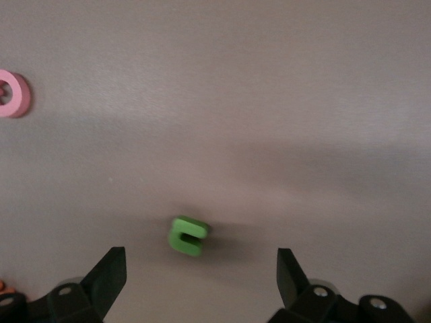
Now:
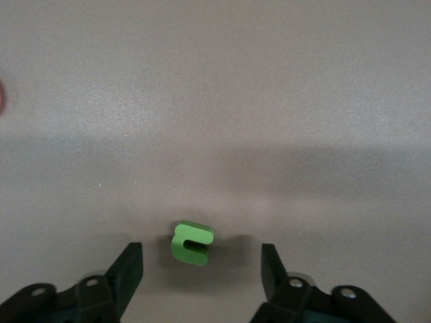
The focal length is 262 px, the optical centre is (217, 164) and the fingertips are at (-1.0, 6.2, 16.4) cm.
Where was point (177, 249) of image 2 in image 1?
[173, 238]
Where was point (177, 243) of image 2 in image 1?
[174, 234]
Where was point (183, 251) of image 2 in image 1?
[178, 241]
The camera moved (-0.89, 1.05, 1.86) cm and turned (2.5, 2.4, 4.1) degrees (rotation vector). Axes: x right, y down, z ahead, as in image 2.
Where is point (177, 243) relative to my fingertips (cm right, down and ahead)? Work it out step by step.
In image 1: (174, 234)
Lens distortion: small
Corrected for the turn = (174, 234) rotated by (-2.5, -2.4, -4.1) degrees = (168, 250)
Shift in x = 168 - 177 = -9 px, too small to triangulate
Depth ≈ 16.1 cm
Right of the camera = (x - centre x) × depth / focal length = (177 - 217) × 16.1 / 262 = -2.5 cm
Down from the camera = (y - centre y) × depth / focal length = (243 - 164) × 16.1 / 262 = 4.9 cm
Offset = (right, down, depth) - fingertips = (-2.5, 4.9, 16.1) - (-1.0, 6.2, 16.4) = (-1.5, -1.3, -0.3) cm
Between the fingers? maybe
